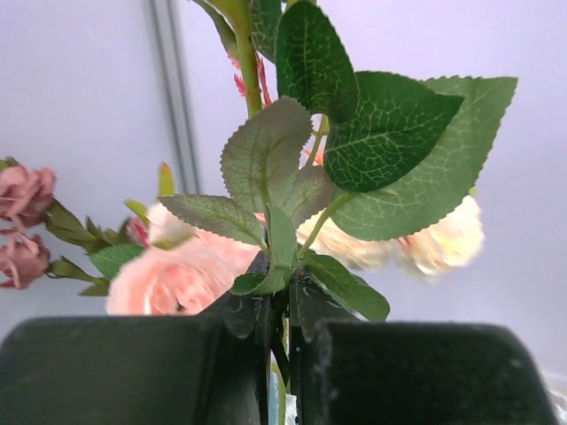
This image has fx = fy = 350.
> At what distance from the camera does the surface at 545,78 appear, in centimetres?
about 37.1 cm
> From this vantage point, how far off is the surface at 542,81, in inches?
about 14.7 in
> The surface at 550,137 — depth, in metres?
about 0.396 m
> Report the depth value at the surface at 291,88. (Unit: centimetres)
about 9.3 cm
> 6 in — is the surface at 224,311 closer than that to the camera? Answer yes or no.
yes
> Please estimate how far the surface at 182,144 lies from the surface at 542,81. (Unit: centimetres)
about 47.6 cm
